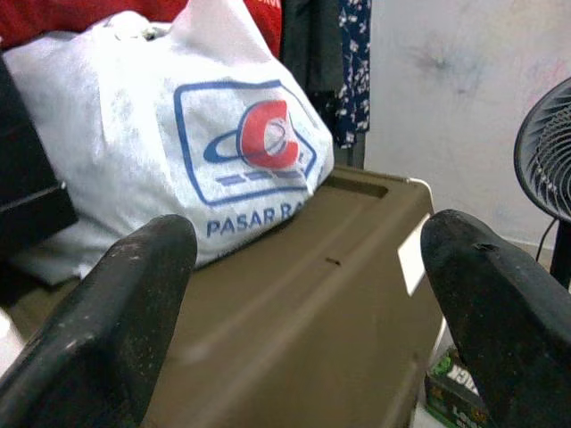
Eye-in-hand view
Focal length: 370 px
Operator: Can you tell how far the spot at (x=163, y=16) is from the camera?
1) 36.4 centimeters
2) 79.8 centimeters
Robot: 1
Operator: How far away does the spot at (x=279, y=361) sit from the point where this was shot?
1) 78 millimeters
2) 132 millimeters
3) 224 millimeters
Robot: 3
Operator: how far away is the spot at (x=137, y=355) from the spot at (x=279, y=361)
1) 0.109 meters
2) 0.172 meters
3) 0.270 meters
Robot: 2
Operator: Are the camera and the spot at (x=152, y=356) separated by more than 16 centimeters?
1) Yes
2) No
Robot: 2
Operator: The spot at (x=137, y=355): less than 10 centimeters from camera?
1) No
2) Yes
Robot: 2
